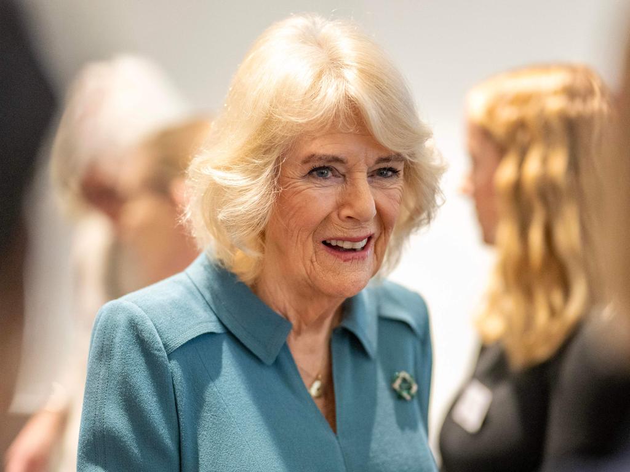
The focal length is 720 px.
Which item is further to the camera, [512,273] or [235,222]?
[512,273]

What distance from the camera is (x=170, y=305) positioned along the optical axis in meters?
1.55

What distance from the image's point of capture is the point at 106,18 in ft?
13.0

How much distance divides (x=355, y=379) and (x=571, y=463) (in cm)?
72

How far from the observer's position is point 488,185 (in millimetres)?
2629

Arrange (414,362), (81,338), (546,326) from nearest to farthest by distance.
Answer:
(414,362) < (546,326) < (81,338)

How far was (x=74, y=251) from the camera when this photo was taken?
3.63 meters

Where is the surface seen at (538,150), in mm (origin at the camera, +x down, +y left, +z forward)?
(-292, -759, 2436)

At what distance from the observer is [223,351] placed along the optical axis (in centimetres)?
157

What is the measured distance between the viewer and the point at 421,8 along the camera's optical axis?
3998 millimetres

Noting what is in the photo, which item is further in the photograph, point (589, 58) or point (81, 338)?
point (589, 58)

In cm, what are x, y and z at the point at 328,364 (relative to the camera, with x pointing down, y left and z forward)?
(31, -3, 175)

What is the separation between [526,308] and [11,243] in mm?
1927

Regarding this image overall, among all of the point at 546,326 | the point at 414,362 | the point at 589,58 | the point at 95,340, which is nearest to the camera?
the point at 95,340

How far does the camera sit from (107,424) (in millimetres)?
1428

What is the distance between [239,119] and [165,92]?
97.6 inches

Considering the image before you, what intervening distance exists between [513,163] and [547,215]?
220mm

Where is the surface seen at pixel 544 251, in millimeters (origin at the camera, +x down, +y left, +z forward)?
(51, -777, 2426)

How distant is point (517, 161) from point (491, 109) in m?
0.23

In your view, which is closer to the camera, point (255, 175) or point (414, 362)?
point (255, 175)

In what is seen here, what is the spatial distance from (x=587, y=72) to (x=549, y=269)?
72cm

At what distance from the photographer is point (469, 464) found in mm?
2332

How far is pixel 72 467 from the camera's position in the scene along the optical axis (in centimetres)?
259
